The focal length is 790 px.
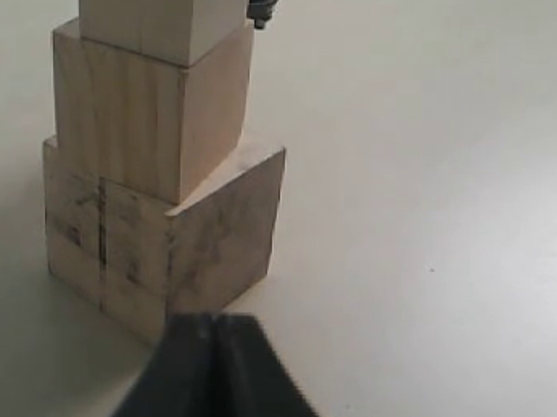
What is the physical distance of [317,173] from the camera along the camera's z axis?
1.622 feet

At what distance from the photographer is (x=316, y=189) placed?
0.480 meters

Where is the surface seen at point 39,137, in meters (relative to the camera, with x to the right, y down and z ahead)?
(-0.152, -0.045, 0.491)

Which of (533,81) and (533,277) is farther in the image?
(533,81)

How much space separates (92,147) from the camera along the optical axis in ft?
1.065

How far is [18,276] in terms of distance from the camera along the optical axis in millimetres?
390

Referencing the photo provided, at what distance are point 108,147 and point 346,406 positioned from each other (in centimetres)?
15.1

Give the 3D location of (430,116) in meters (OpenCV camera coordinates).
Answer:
(0.106, -0.065, 0.565)

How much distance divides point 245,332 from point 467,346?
300mm

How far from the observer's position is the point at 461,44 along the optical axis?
2.201 ft

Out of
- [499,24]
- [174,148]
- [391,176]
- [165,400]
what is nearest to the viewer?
[165,400]

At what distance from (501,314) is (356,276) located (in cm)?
7.3

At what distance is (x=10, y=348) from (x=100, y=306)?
46 mm

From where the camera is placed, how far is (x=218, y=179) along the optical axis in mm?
339

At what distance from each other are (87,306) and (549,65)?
1.455ft

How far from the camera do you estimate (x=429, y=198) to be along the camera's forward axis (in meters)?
0.484

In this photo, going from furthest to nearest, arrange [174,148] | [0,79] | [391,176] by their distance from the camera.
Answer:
[0,79]
[391,176]
[174,148]

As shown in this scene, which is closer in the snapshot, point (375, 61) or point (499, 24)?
point (375, 61)

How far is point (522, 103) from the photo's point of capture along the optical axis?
59.5cm

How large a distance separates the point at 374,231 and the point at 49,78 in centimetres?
26.2

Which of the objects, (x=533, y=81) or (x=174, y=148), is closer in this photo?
(x=174, y=148)

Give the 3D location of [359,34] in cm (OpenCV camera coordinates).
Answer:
(6.8, -14.6, 66.5)

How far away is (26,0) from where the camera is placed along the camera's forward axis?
25.72 inches
